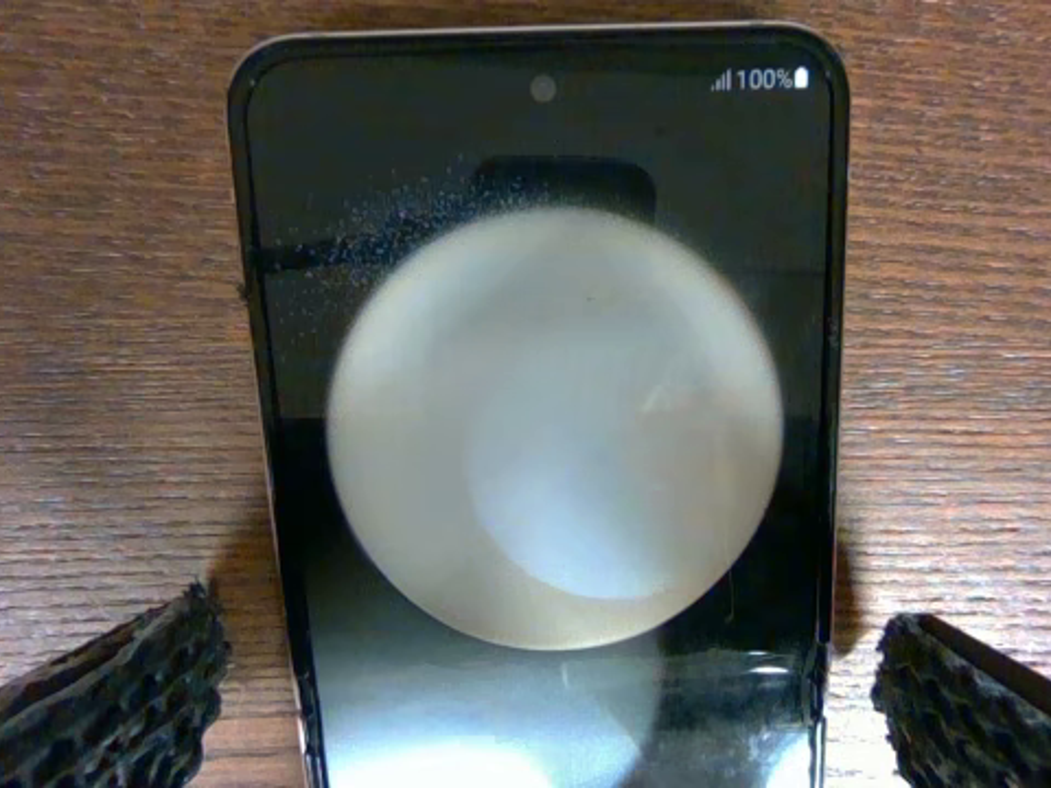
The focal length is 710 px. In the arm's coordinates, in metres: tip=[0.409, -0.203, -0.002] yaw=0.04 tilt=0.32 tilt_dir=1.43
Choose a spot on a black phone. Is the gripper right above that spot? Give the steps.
Black phone: pixel (546, 438)
Where the gripper would land: (559, 647)
Offset right in the picture: about -0.002 m
Offset up in the picture: about 0.029 m
Picture right, in the arm's axes = (cos(yaw), sin(yaw)) = (cos(0.04), sin(0.04)) = (0.999, 0.040)
Picture up, in the arm's axes = (-sin(yaw), cos(yaw)) = (-0.040, 0.999)
Move = offset right * picture right + offset up * picture up = -0.002 * (0.999, 0.040) + 0.029 * (-0.040, 0.999) = (-0.003, 0.029) m
Target = tip + move = (0.409, -0.203) + (-0.003, 0.029) = (0.406, -0.174) m
Distance to move = sqrt((-0.003)^2 + 0.029^2) = 0.029 m
Lined up (within 0.02 m)? 0.029 >= 0.02, so no
